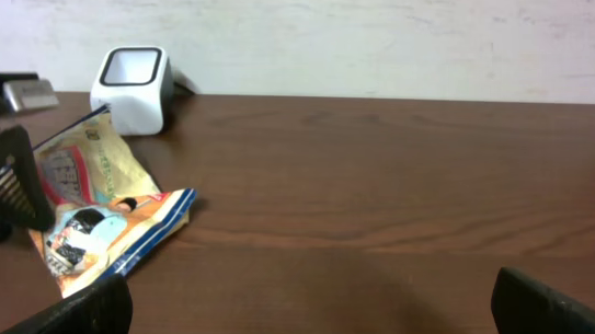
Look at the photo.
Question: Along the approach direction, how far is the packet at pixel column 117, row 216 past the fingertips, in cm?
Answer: ~17.4 centimetres

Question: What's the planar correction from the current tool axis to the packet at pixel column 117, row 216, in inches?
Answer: left 6.0 inches and down 3.0 inches

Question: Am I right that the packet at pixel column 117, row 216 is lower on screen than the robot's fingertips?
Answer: no

